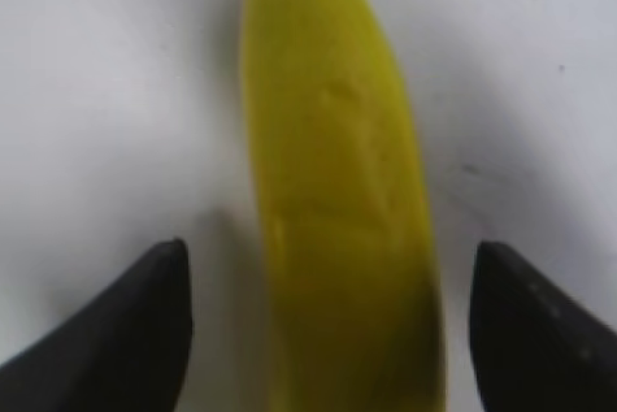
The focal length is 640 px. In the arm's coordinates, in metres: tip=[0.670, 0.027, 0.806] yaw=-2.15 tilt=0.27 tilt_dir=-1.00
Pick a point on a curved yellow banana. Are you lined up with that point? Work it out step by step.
Curved yellow banana: pixel (342, 206)
Spot straight below the gripper: (330, 304)
Offset right in the picture: about 0.000 m
Offset up in the picture: about 0.022 m
Picture right, in the arm's axes = (cos(yaw), sin(yaw)) = (cos(-2.15), sin(-2.15)) = (-0.547, -0.837)
Picture up, in the arm's axes = (-sin(yaw), cos(yaw)) = (0.837, -0.547)
Move = offset right * picture right + offset up * picture up = 0.000 * (-0.547, -0.837) + 0.022 * (0.837, -0.547) = (0.018, -0.012) m
New position = tip + move = (0.670, 0.027) + (0.018, -0.012) = (0.688, 0.015) m
Length of the move = sqrt(0.018^2 + (-0.012)^2) = 0.022 m
Lined up (within 0.02 m)? 0.022 >= 0.02, so no
